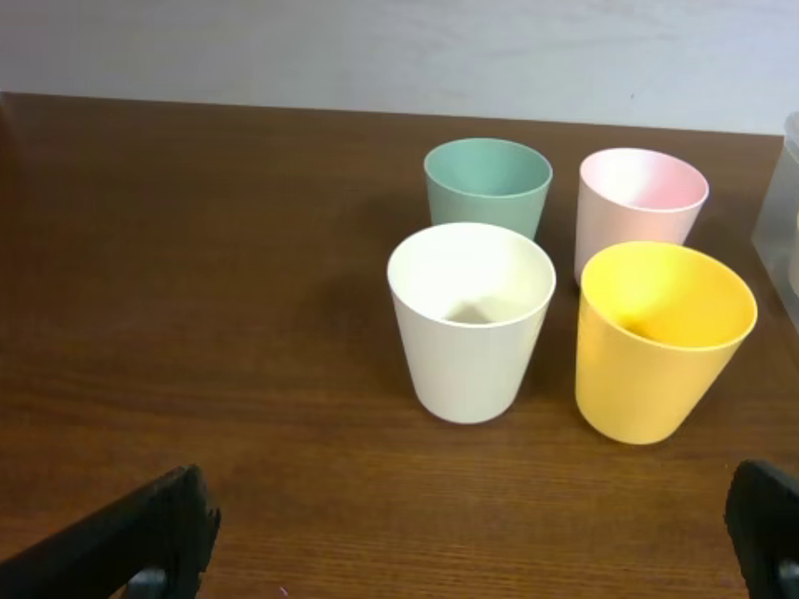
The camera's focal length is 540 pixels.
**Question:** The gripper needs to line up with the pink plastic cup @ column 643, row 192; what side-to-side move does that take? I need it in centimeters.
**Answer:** 11.1 centimeters to the right to line up with the pink plastic cup @ column 643, row 192.

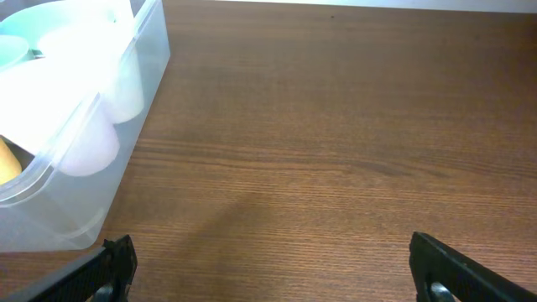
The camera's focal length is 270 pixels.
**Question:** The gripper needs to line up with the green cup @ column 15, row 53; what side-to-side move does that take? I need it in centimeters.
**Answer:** 23.0 centimeters to the left to line up with the green cup @ column 15, row 53.

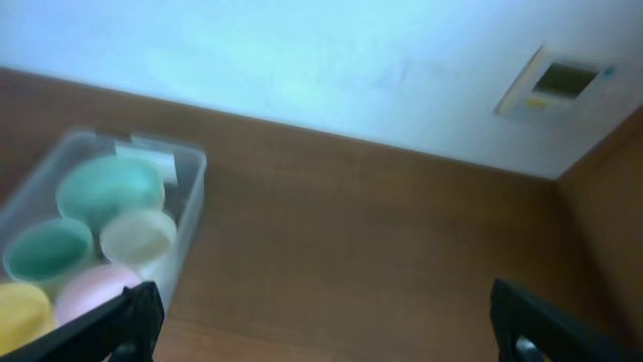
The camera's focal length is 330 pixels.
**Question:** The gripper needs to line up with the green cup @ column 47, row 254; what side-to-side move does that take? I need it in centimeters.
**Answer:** 31.2 centimeters to the left to line up with the green cup @ column 47, row 254.

